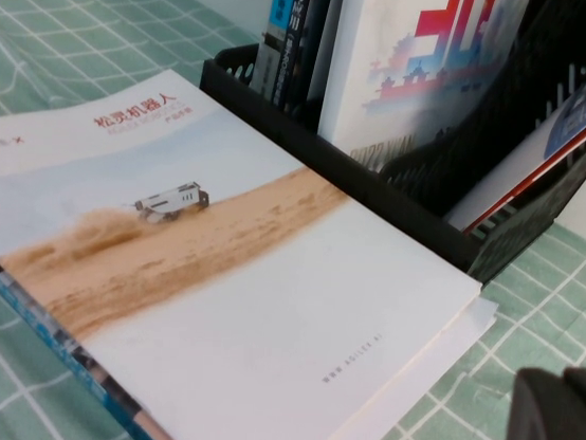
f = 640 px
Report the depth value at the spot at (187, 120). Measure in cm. The camera is 44.0 cm from the spot at (187, 120).
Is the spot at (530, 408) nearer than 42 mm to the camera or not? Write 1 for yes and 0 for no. 0
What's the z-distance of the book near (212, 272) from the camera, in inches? About 13.5 in from the camera.
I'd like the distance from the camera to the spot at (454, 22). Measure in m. Somewhere near 0.460 m.
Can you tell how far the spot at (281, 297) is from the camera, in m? It's about 0.340 m away.
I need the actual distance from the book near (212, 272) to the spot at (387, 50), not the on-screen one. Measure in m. Close to 0.192 m.
